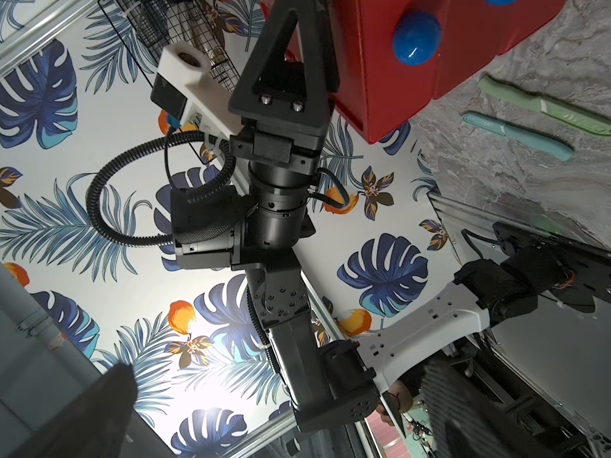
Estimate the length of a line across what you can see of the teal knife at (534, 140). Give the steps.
Real size ~ 15.1 cm
Opposite edges: (465, 113), (572, 155)
Size in the image = sqrt((572 - 465)**2 + (155 - 113)**2) = 115 px
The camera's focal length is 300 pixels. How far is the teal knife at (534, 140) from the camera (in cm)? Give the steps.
Depth = focal length * real size / size in the image = 300 * 15.1 / 115 = 39.4 cm
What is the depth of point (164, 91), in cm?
26.2
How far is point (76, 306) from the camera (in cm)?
71.0
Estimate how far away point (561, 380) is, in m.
0.65
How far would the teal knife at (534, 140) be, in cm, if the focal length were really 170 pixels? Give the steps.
Depth = focal length * real size / size in the image = 170 * 15.1 / 115 = 22.3 cm
